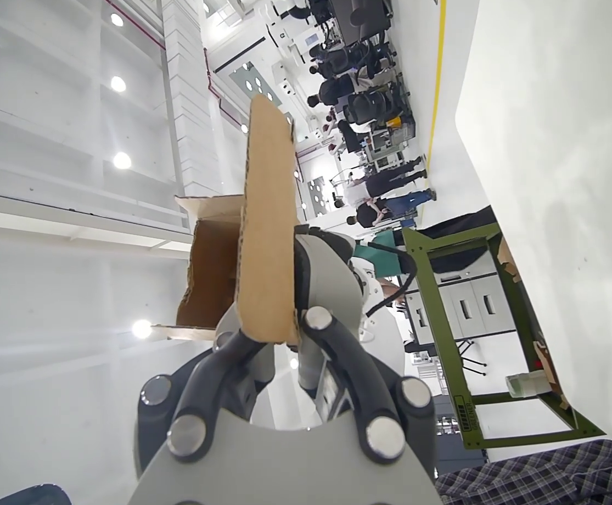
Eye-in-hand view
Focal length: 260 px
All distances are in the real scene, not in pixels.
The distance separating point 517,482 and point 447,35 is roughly 2224 millimetres.
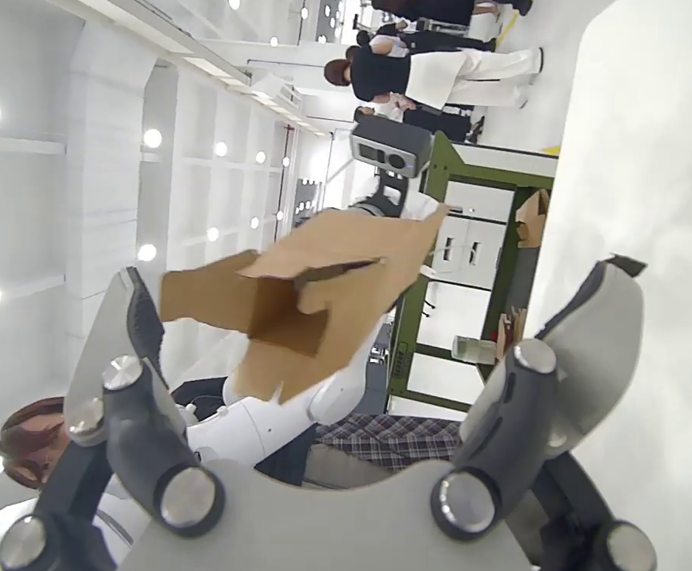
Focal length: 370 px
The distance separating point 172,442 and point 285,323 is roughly 204 millimetres.
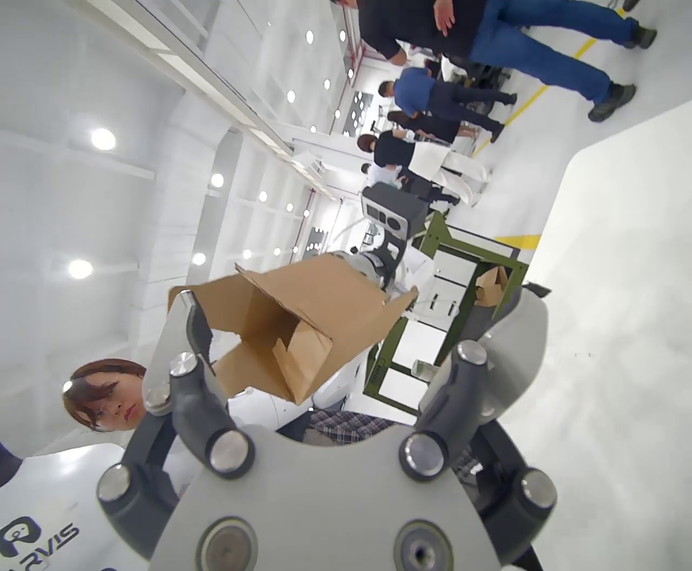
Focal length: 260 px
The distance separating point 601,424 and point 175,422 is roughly 426 millimetres.
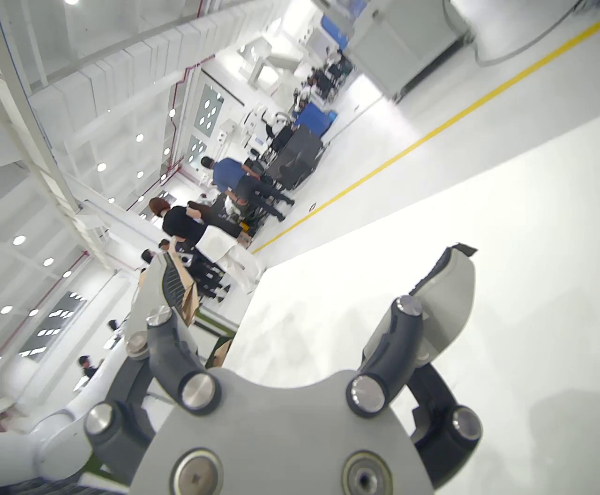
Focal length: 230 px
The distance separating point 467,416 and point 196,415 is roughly 77 millimetres.
